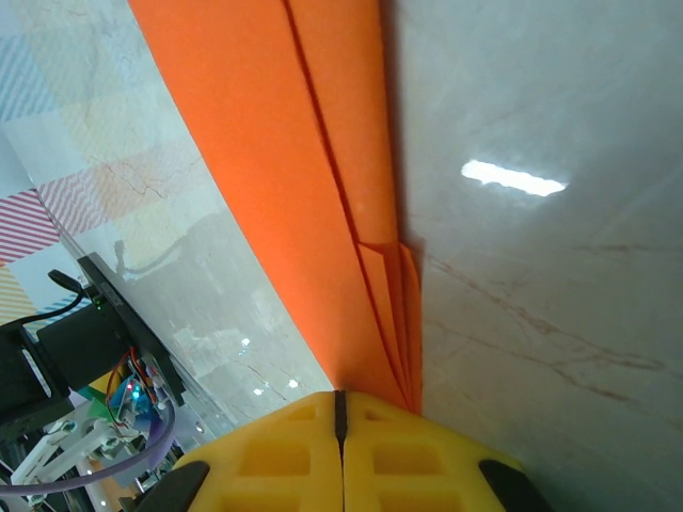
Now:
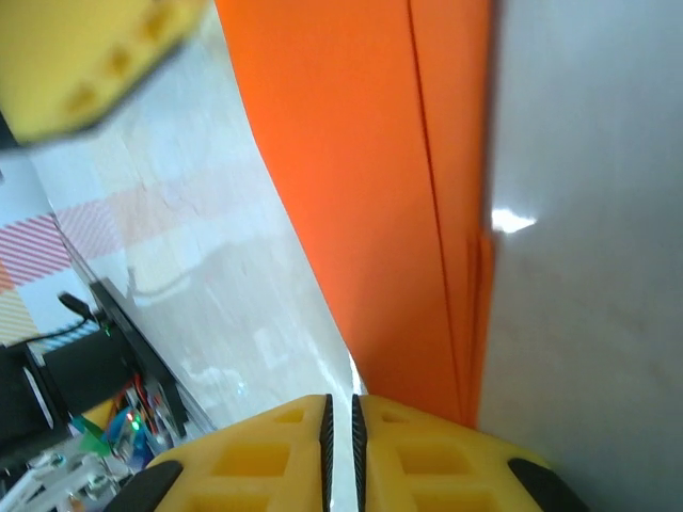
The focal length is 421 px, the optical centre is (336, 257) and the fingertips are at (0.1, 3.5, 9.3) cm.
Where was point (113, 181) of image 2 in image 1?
[82, 159]
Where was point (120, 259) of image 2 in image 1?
[103, 235]
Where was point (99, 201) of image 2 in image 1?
[73, 177]
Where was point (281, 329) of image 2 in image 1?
[249, 310]
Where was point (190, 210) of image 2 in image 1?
[153, 191]
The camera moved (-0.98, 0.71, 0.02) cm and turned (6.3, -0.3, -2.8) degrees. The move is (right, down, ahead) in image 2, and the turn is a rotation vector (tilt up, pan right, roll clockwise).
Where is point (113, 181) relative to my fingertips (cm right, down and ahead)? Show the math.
Match in image 1: (82, 159)
Lens distortion: small
Corrected for the turn = (82, 159) rotated by (-6.3, 0.3, 2.8) degrees = (94, 195)
Disparity in x = 94 - 113 = -19 px
Pixels from centre = 94 - 336 = -242 px
Depth = (focal length * move right - pixels from centre * move ahead) / disparity = (421 * (-0.98) - (-242) * 0.02) / (-19) = (-412.58 - (-4.84)) / (-19) = -407.74 / (-19) = 21.5 cm
Right of the camera = (x - centre x) * depth / focal length = (113 - 336) * 21.5 / 421 = -11.4 cm
Down from the camera = (y - centre y) * depth / focal length = (181 - 257) * 21.5 / 421 = -3.9 cm
Offset = (right, down, depth) - fingertips = (-11.4, -3.9, 21.5) - (0.1, 3.5, 9.3) = (-11.5, -7.4, 12.2) cm
Is that point where the fingertips would close? no
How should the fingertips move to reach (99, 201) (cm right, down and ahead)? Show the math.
Match in image 1: (73, 177)
Lens distortion: small
Corrected for the turn = (73, 177) rotated by (-6.3, 0.3, 2.8) degrees = (83, 212)
Disparity in x = 83 - 99 = -16 px
Pixels from centre = 83 - 336 = -253 px
Depth = (focal length * move right - pixels from centre * move ahead) / disparity = (421 * (-0.98) - (-253) * 0.02) / (-16) = (-412.58 - (-5.06)) / (-16) = -407.52 / (-16) = 25.5 cm
Right of the camera ~ -14.5 cm
Down from the camera ~ -3.5 cm
Offset = (right, down, depth) - fingertips = (-14.5, -3.5, 25.5) - (0.1, 3.5, 9.3) = (-14.6, -7.0, 16.2) cm
Is that point where the fingertips would close? no
